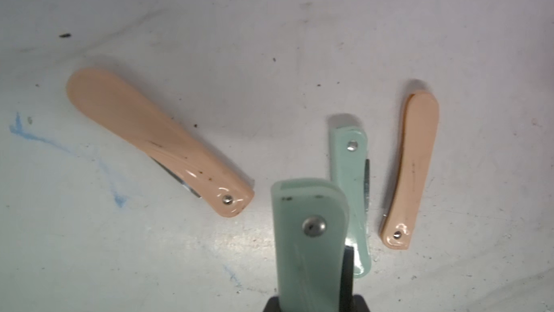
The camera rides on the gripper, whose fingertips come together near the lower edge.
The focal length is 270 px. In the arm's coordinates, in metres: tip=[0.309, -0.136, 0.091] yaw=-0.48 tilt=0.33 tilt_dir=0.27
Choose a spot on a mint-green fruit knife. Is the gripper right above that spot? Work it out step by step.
Mint-green fruit knife: at (310, 267)
Spot straight below the gripper: (303, 306)
Offset right in the picture: about -0.001 m
Offset up in the picture: about 0.024 m
Picture right, in the arm's axes = (cos(yaw), sin(yaw)) = (cos(-0.48), sin(-0.48)) = (0.887, -0.462)
Picture up, in the arm's axes = (-sin(yaw), cos(yaw)) = (0.462, 0.887)
Move = offset right * picture right + offset up * picture up = -0.001 * (0.887, -0.462) + 0.024 * (0.462, 0.887) = (0.010, 0.022) m
Target = tip + move = (0.309, -0.136) + (0.010, 0.022) = (0.319, -0.114) m
Distance to move = sqrt(0.010^2 + 0.022^2) = 0.024 m
Lined up (within 0.02 m)? 0.024 >= 0.02, so no
